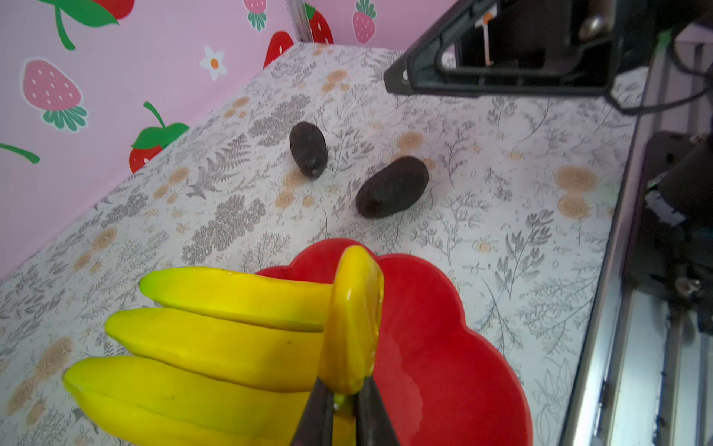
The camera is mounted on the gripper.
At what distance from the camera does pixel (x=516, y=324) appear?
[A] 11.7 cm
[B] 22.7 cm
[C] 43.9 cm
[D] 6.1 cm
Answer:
[B]
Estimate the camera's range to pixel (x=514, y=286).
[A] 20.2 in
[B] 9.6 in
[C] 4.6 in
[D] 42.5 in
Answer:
[B]
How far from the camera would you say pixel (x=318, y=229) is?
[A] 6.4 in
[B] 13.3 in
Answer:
[B]
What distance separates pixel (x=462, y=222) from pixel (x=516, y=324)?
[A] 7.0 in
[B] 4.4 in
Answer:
[B]
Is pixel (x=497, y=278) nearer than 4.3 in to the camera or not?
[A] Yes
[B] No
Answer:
[B]
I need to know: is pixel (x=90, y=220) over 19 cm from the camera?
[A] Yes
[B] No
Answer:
[A]
